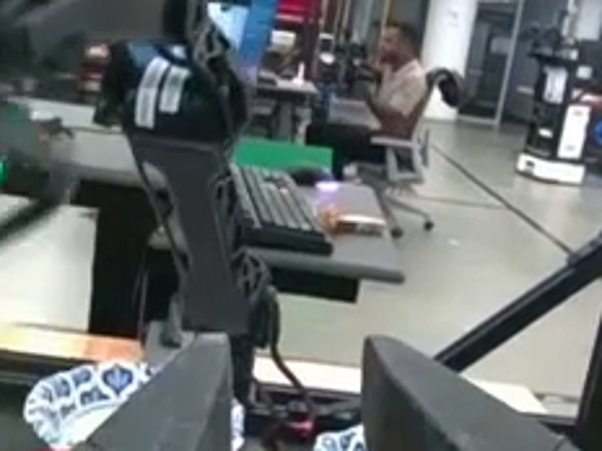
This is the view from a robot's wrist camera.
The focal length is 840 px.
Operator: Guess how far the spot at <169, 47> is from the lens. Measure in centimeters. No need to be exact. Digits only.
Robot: 47
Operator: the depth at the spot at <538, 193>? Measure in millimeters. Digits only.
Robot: 5709
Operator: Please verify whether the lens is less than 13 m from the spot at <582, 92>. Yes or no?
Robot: Yes.
